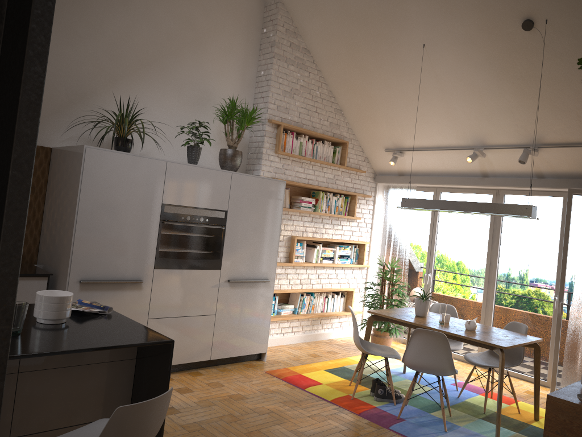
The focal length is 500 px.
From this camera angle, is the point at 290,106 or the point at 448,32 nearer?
the point at 448,32

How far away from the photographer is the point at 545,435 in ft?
7.13

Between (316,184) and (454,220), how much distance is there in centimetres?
195

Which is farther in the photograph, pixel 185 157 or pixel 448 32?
pixel 185 157

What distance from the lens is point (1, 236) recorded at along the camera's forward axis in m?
0.27

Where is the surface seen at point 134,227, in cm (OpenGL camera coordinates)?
(-137, -27, -442)

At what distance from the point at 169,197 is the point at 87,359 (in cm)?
220

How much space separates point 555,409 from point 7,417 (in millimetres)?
2473

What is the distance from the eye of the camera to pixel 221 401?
13.9 ft

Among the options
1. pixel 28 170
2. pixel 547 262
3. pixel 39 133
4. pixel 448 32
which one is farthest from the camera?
pixel 547 262

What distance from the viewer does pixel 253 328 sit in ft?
17.7

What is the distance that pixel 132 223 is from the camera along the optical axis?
14.4ft

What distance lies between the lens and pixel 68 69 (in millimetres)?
4728

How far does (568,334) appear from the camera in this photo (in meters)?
5.31

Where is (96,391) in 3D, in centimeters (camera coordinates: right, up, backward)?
(-102, -102, -265)

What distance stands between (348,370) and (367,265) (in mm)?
2152

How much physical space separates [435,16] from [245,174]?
8.25ft

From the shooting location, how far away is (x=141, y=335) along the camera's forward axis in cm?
258

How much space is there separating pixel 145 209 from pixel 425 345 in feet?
8.75

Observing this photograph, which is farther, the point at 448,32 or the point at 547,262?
the point at 547,262

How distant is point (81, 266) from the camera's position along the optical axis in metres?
4.11

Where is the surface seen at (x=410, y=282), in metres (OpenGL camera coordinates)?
(1.72, -1.23, -7.23)

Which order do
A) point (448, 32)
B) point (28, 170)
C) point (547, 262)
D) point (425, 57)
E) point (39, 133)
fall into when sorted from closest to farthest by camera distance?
point (28, 170)
point (39, 133)
point (448, 32)
point (425, 57)
point (547, 262)
